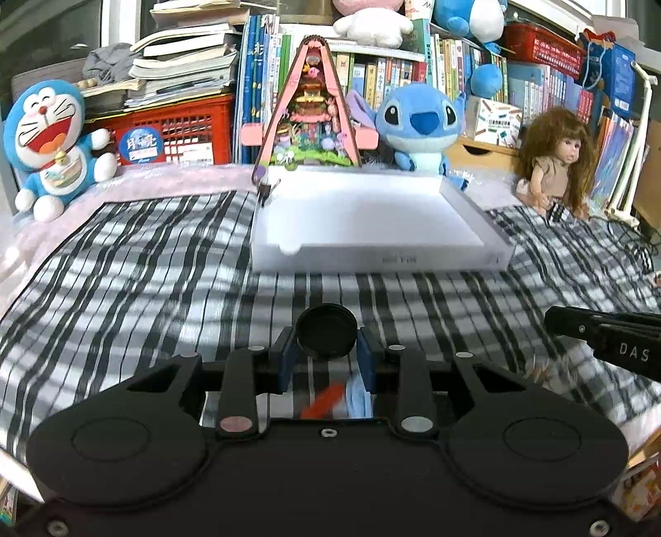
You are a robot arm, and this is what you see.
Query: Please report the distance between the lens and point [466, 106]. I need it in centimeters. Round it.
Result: approx. 57 centimeters
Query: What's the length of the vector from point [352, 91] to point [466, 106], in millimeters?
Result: approx. 279 millimeters
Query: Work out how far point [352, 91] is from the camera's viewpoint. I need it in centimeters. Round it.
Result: approx. 47 centimeters
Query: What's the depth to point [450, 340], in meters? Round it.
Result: approx. 0.25 meters
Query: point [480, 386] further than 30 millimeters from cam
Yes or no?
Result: yes
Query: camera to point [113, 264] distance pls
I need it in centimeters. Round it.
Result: approx. 29 centimeters
